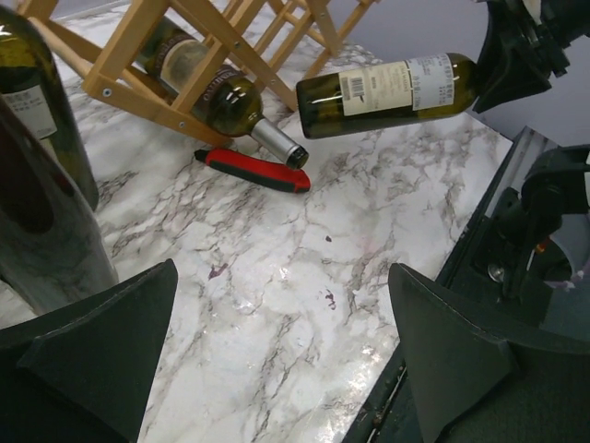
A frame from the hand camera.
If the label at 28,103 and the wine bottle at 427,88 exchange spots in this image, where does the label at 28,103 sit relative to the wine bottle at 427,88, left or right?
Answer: right
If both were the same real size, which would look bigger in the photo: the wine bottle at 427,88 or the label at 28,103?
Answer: the label
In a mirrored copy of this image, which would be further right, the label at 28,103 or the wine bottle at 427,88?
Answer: the label
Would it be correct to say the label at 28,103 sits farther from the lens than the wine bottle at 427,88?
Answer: no
